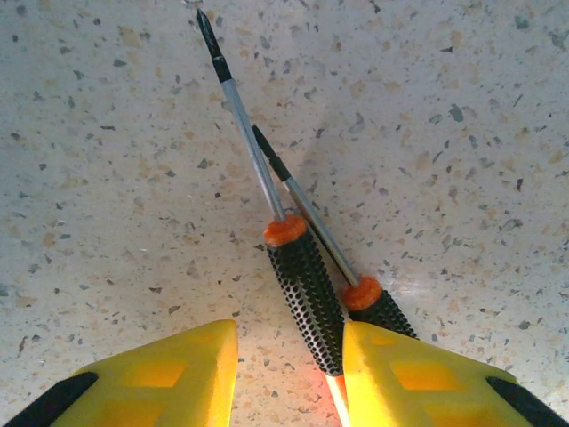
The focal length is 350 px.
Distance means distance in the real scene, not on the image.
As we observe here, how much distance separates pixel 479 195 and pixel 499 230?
0.014 m

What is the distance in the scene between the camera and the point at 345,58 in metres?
0.084

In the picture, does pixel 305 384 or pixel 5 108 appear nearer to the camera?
pixel 5 108

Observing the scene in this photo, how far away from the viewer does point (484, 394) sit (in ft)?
0.187

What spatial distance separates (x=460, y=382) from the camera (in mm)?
61

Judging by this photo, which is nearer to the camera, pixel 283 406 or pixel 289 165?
pixel 289 165

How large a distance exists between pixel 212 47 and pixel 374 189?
0.054m

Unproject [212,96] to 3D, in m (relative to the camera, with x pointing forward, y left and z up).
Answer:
(0.083, 0.017, 0.028)

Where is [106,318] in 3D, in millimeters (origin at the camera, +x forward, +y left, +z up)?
(96, 50, -29)

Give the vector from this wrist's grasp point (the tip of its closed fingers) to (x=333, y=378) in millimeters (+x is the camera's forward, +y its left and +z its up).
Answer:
(4, -13, -12)

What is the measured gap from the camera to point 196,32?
7.9 cm

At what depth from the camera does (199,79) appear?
0.082 metres

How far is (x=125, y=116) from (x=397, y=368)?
0.083m

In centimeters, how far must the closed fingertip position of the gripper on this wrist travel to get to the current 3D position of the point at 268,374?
2.1

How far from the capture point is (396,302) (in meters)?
0.104

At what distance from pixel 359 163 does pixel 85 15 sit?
0.239 ft

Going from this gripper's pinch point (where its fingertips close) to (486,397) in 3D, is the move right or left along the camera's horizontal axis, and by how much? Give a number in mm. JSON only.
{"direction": "right", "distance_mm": 32}

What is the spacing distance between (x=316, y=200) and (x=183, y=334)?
47 mm

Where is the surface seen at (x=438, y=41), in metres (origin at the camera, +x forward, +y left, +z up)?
(0.086, -0.039, 0.043)

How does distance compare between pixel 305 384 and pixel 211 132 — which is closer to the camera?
pixel 211 132

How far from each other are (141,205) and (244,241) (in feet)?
0.092

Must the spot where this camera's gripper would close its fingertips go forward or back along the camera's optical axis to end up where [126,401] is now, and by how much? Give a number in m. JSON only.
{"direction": "back", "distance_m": 0.035}

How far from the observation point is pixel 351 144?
90 millimetres

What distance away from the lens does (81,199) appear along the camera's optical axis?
0.086 metres

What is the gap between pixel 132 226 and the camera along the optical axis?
0.294 feet
